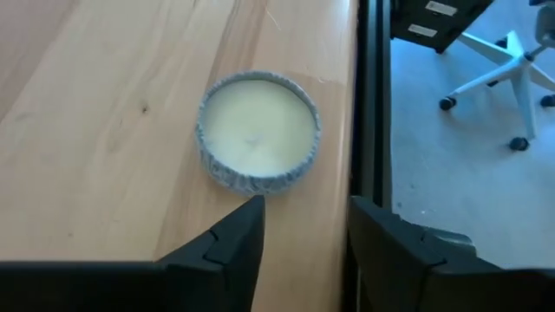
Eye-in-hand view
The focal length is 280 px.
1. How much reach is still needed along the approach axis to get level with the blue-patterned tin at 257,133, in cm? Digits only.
3.7
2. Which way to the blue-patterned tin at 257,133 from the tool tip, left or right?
left
